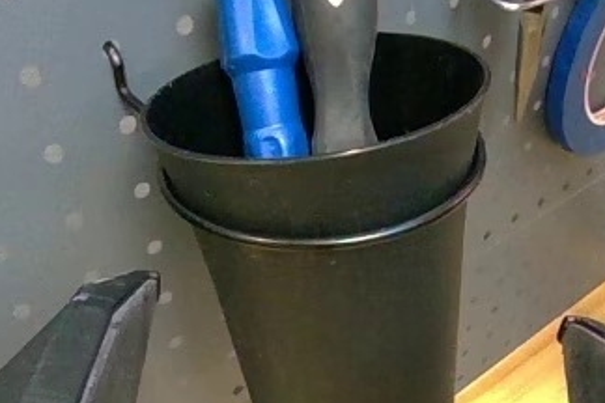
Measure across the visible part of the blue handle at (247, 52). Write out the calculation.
Physical span ≈ 2.1 cm
Edges: (219, 55), (297, 47)
Span in the image = √((297 - 219)² + (55 - 47)²) = 78 px
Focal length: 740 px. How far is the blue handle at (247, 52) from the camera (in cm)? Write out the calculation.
Distance from the camera = focal length × physical span / span in the image = 740 × 2.1 / 78 = 19.9 cm
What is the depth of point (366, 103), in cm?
20.4
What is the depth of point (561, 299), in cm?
50.7
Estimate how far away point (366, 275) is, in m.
0.182
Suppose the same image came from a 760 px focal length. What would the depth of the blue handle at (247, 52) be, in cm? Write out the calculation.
Distance from the camera = focal length × physical span / span in the image = 760 × 2.1 / 78 = 20.5 cm
